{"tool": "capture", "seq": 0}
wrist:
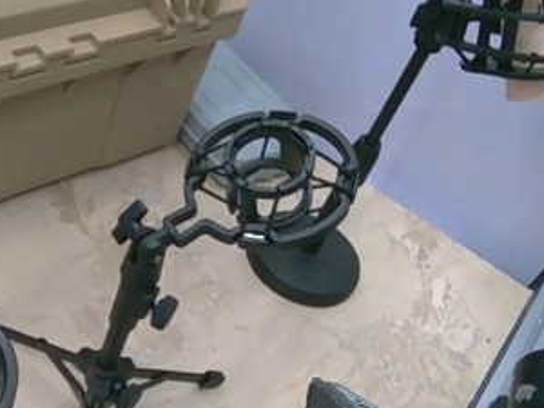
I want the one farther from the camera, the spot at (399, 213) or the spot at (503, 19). spot at (399, 213)
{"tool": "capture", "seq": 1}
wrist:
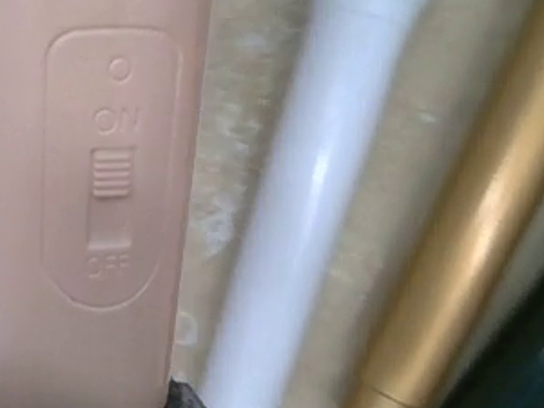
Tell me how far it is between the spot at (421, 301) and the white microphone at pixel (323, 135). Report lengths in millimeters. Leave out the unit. 69
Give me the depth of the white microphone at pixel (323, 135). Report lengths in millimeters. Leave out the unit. 282
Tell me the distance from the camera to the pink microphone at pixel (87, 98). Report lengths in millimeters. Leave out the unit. 93
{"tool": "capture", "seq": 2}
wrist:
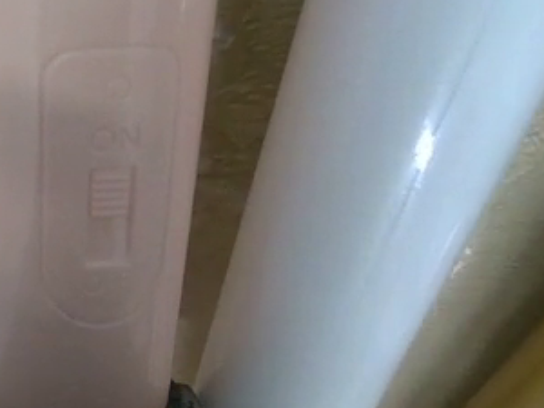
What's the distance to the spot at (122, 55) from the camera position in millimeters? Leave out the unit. 91
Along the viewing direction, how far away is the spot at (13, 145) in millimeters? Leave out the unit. 94
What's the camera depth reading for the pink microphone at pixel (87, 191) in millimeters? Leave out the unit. 96
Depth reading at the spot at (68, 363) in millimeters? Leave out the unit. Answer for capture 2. 107
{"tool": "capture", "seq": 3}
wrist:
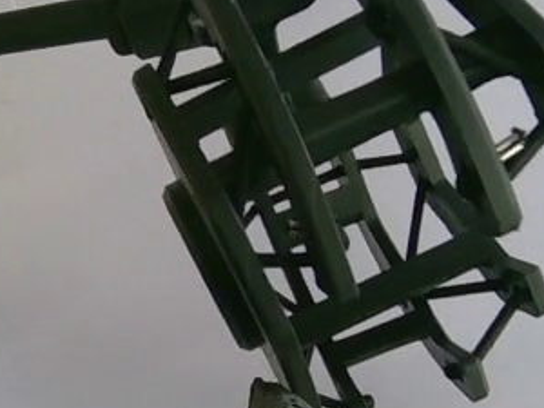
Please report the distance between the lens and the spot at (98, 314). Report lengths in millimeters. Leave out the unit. 479
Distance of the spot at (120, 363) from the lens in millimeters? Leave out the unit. 489
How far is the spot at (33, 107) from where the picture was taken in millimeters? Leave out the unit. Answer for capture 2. 91
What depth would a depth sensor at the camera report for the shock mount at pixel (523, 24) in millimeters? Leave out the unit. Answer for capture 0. 519
